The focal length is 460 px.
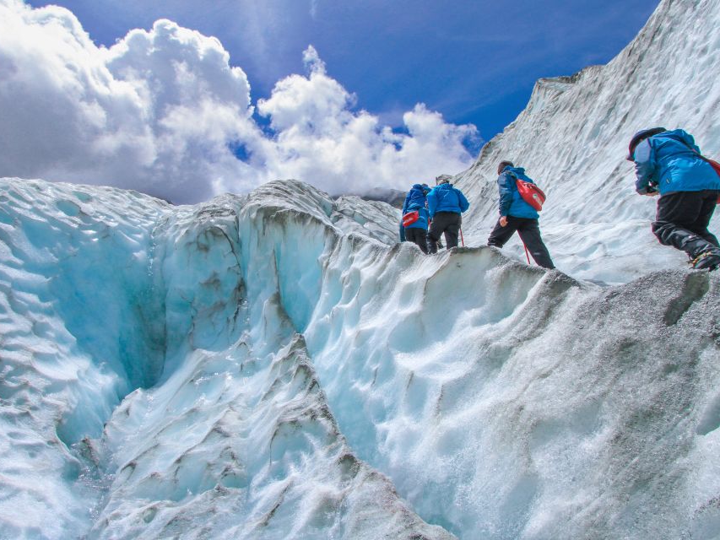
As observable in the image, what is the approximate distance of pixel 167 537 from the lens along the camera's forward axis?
2797 mm

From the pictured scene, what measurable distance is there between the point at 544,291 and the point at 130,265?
20.0 ft

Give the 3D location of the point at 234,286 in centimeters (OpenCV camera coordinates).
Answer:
(-182, 24, 665)

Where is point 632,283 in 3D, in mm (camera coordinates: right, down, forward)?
(1226, 62, 2085)

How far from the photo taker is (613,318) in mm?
2058

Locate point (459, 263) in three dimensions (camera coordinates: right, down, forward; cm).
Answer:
(69, -4, 319)

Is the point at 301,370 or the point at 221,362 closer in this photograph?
the point at 301,370

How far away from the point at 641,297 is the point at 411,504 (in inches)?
57.3

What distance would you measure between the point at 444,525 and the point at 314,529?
2.17ft

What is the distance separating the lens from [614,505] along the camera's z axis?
1.60 metres

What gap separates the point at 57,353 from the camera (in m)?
4.83

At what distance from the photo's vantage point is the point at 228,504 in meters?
2.93

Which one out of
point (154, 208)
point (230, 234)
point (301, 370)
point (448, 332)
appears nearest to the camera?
point (448, 332)

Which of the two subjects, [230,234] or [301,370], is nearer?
[301,370]

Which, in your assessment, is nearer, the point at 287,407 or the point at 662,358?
the point at 662,358

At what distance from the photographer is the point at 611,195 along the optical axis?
7.21 m

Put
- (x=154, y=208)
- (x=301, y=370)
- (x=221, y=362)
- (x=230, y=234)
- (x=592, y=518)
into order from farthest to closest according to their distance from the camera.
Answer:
(x=154, y=208)
(x=230, y=234)
(x=221, y=362)
(x=301, y=370)
(x=592, y=518)

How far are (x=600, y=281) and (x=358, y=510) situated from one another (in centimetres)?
353

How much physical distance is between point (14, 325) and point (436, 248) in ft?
16.2

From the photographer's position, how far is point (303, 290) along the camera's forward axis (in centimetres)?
567

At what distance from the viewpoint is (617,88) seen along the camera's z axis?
9977 mm

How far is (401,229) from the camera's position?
24.5 ft

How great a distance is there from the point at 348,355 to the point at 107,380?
3.12 m
